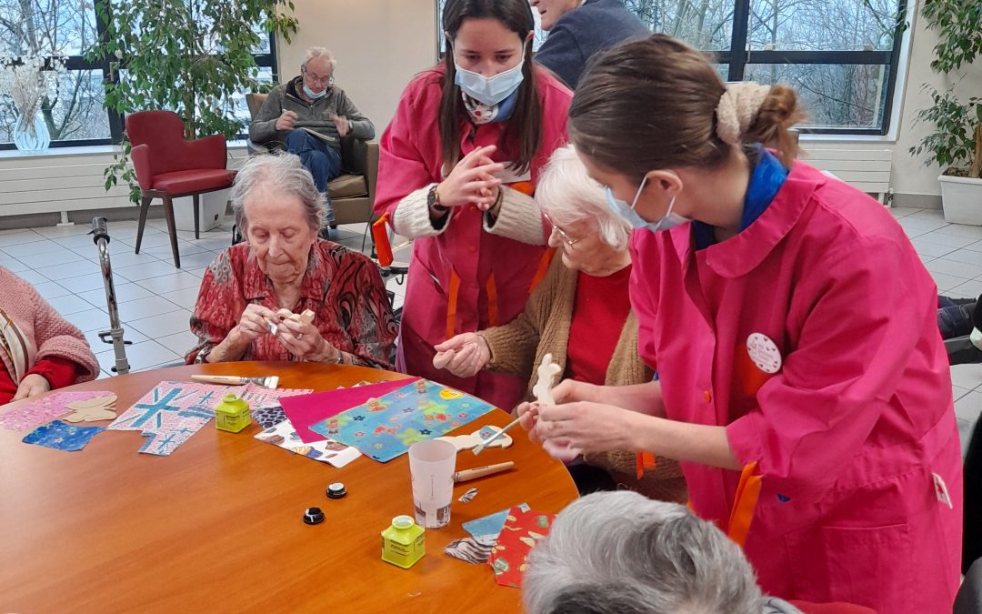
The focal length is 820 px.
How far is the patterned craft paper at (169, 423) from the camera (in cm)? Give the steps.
Edges: (141, 453), (221, 386)
True size ≈ 25.0 cm
Size in the image = √((221 - 141)² + (453 - 386)²) = 104 px
Distance from the camera = focal length · true size / size in the image = 820 · 25.0 / 104 = 197.1 cm
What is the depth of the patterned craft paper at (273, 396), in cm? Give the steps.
Edges: (238, 387), (310, 392)
True size ≈ 18.5 cm
Size in the image = √((310 - 238)² + (392 - 387)²) = 72 px
Distance from the camera = focal length · true size / size in the image = 820 · 18.5 / 72 = 210.7 cm
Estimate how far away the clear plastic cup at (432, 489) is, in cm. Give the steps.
Edges: (433, 438), (433, 528)
True size ≈ 16.7 cm
Size in the image = 528 - 438 = 90 px
Distance from the camera = focal length · true size / size in the image = 820 · 16.7 / 90 = 152.2 cm
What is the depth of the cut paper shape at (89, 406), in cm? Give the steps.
Edges: (61, 418), (116, 412)
True size ≈ 13.3 cm
Size in the image = √((116 - 61)² + (418 - 412)²) = 55 px
Distance from the camera = focal length · true size / size in the image = 820 · 13.3 / 55 = 198.3 cm
